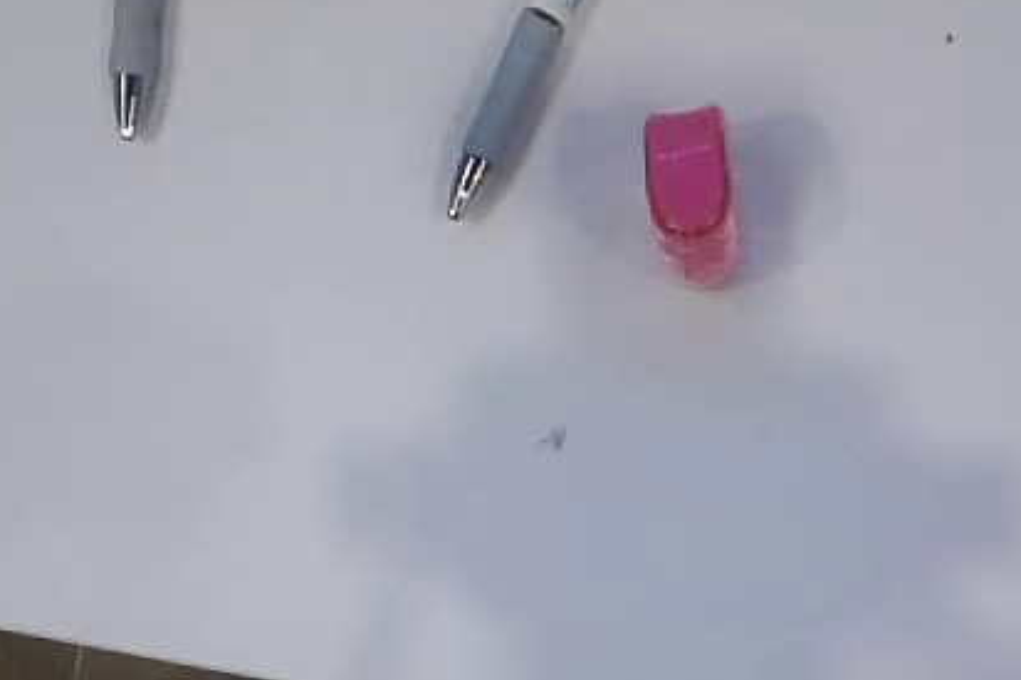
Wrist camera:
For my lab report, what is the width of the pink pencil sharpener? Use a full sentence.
The real width of the pink pencil sharpener is roughly 0.7 inches.
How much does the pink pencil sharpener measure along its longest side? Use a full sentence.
The longest measurement of the pink pencil sharpener is around 1.6 inches.
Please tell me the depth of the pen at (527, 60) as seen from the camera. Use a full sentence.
The camera is separated from the pen at (527, 60) by 12.1 inches.
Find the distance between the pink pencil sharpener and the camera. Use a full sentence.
From the lens, the pink pencil sharpener is about 10.9 inches away.
